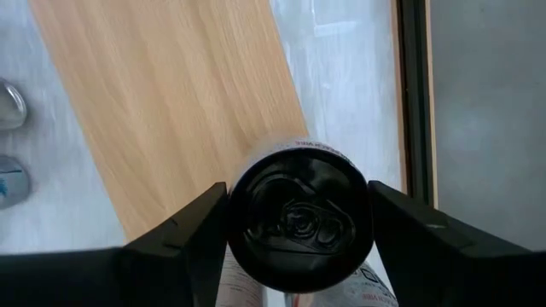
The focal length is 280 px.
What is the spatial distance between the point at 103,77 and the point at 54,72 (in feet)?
0.285

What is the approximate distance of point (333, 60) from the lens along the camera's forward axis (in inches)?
11.58

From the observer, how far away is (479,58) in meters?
0.735

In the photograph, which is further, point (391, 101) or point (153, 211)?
point (391, 101)

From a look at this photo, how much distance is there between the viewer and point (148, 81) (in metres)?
0.246

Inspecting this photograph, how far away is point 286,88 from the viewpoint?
25.3cm

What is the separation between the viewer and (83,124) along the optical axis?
0.247m

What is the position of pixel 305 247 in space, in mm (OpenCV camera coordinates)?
(13, 34, 99)

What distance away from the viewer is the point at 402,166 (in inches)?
12.30

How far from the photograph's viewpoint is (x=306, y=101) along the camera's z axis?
0.978 feet

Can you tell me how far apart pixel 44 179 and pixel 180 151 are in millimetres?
168

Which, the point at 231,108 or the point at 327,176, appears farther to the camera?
the point at 231,108

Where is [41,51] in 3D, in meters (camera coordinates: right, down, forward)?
(-0.233, -0.104, 0.280)

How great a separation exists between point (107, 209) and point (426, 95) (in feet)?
1.196

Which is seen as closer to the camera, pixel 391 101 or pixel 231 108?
pixel 231 108

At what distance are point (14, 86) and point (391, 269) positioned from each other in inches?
14.72

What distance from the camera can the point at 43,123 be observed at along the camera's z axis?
0.288 meters
